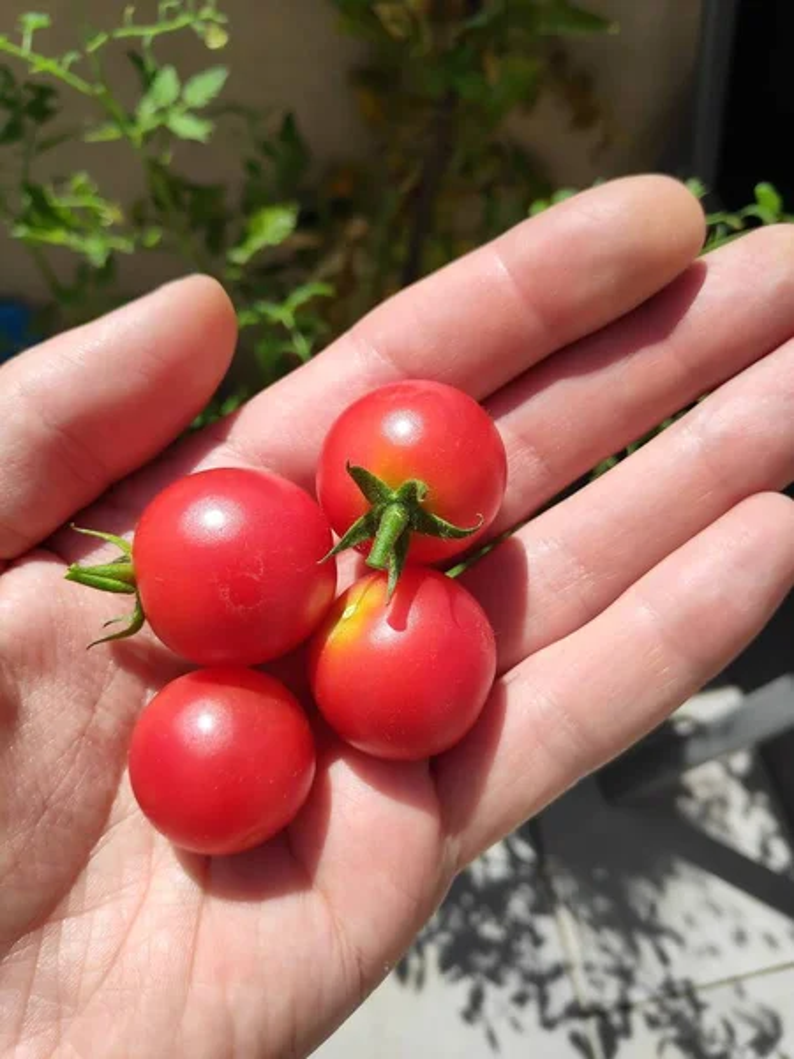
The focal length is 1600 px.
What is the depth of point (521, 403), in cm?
26.3
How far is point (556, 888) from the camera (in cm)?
32.2
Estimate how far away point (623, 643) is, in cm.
24.6
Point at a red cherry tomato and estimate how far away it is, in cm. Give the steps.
Location: (233, 567)
Edges: (133, 553), (336, 579)
Size in the image = √((336 − 133)² + (579 − 553)²) = 205 px
Physical size ≈ 2.8 cm
Distance = focal length × physical size ÷ size in the image = 1600 × 2.8 ÷ 205 = 21.9 cm
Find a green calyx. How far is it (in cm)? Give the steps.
Location: (394, 523)
Edges: (357, 519), (475, 532)
Size in the image = √((475 − 357)² + (532 − 519)²) = 119 px
Physical size ≈ 1.6 cm
Distance = focal length × physical size ÷ size in the image = 1600 × 1.6 ÷ 119 = 21.5 cm
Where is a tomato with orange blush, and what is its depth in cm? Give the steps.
Location: (411, 473)
Edges: (337, 546), (484, 412)
Size in the image = √((484 − 337)² + (546 − 412)²) = 199 px
Physical size ≈ 2.8 cm
Distance = focal length × physical size ÷ size in the image = 1600 × 2.8 ÷ 199 = 22.5 cm
